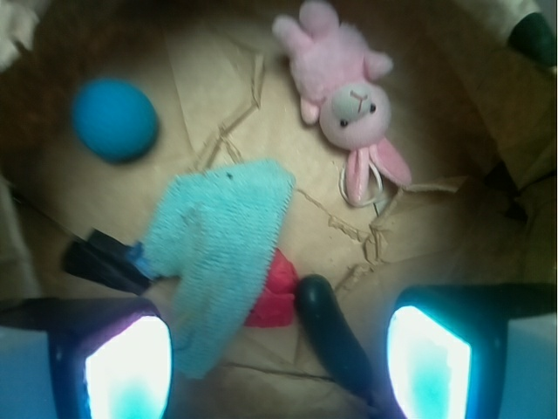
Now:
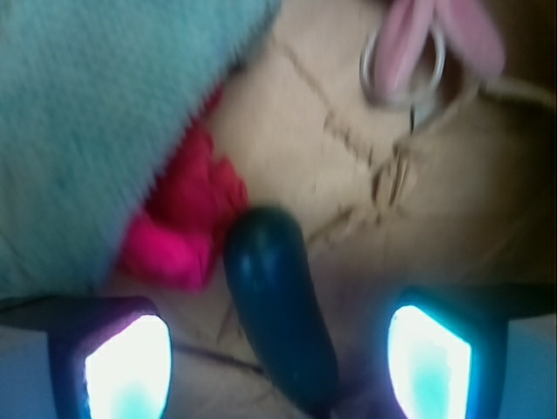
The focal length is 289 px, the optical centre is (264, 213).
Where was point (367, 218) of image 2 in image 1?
[365, 270]
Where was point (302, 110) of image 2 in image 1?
[314, 219]
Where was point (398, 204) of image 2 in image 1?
[380, 258]
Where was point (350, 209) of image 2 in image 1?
[354, 267]
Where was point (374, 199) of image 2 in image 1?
[366, 258]
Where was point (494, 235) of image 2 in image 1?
[445, 262]
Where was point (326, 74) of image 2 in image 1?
[323, 198]
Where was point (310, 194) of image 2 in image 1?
[330, 263]
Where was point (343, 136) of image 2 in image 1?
[340, 227]
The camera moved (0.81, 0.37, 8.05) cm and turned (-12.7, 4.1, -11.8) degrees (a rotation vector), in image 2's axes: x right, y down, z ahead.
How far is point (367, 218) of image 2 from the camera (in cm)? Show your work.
Match in image 1: (365, 270)
Lens distortion: small
Without the rotation = (365, 270) rotated by (12.7, -4.1, 11.8) degrees = (334, 222)
Parallax in x = 334 − 367 = -33 px
Pixels from centre = 334 − 264 = 70 px
Depth = (focal length × move right − pixels from centre × move ahead) ÷ parallax = (289 × 0.81 − 70 × 8.05) ÷ (-33) = (234.09 − 563.5) ÷ (-33) = -329.41 ÷ (-33) = 10.0 cm
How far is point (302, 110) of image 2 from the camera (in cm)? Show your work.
Match in image 1: (314, 219)
Lens distortion: small
Without the rotation = (314, 219) rotated by (12.7, -4.1, 11.8) degrees = (298, 163)
Parallax in y = 163 − 110 = 53 px
Pixels from centre = 163 − 213 = -50 px
Depth = (focal length × move down − pixels from centre × move ahead) ÷ parallax = (289 × 0.37 − (-50) × 8.05) ÷ 53 = (106.93 − (-402.5)) ÷ 53 = 509.43 ÷ 53 = 9.6 cm
